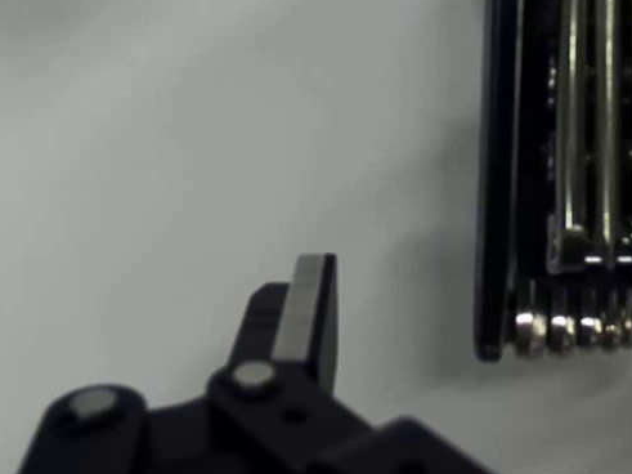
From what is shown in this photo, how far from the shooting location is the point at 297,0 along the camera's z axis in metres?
0.18

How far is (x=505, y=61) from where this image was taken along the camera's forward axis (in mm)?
151

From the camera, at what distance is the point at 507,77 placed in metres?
0.15

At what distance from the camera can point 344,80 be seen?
18.1cm

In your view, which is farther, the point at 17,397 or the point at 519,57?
the point at 17,397

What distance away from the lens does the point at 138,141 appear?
0.19m

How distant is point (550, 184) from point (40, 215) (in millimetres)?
112

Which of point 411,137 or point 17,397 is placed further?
point 17,397

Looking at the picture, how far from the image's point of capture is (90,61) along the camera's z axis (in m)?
0.19

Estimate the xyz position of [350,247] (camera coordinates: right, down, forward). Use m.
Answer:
(0.008, 0.002, 0.194)

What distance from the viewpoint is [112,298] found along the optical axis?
0.21 meters

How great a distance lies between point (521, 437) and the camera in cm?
20.6

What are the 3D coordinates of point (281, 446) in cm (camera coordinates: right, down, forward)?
(-0.4, 2.4, 10.5)

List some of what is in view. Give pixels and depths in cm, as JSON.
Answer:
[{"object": "folding multi-tool", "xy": [605, 123], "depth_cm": 14.7}]

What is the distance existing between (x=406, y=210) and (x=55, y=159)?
0.251 feet

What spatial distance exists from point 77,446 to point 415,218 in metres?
0.10

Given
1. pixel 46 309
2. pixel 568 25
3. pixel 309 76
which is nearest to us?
pixel 568 25

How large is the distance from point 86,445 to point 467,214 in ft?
0.34
